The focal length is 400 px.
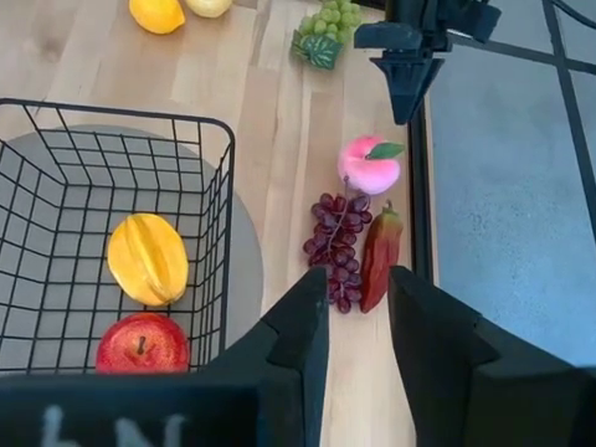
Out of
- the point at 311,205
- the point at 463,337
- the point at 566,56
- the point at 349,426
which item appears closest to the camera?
the point at 463,337

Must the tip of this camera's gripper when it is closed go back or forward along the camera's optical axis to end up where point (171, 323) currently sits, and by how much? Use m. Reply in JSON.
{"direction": "forward", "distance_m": 0.281}

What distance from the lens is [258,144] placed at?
0.537 m

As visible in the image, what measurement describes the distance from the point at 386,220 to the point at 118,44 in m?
0.428

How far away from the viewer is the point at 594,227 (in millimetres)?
1602

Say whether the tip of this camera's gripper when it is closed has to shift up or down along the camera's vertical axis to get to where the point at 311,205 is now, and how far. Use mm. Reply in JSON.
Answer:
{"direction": "up", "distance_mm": 42}

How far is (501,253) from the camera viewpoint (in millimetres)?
1494

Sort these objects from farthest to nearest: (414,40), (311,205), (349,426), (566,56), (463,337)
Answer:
(566,56), (311,205), (349,426), (414,40), (463,337)

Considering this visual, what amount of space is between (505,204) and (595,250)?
1.351 ft

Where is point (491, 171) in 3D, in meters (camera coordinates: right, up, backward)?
(0.794, 0.212, -1.619)

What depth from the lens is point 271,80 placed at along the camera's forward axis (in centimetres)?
57.6

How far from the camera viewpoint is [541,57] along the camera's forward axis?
6.242 feet

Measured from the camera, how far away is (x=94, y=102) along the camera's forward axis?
0.513 m

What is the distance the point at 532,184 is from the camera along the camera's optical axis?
5.344 ft

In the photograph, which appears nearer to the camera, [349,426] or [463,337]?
[463,337]

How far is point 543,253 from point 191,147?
1498 mm

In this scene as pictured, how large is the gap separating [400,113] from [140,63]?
0.352 metres

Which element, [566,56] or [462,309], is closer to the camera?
[462,309]

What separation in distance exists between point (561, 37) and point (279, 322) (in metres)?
2.518

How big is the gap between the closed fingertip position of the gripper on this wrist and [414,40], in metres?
0.327

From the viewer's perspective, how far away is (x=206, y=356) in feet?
1.435

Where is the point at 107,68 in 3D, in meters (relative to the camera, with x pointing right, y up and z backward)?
(-0.249, 0.202, -0.532)

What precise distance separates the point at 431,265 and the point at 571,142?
66.18 inches

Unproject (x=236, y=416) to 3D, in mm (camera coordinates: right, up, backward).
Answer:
(-5, -17, -35)

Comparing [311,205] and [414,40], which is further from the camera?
[311,205]

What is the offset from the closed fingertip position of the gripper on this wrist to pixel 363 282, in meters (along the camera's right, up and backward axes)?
(0.063, -0.051, -0.366)

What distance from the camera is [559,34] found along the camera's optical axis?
198.0cm
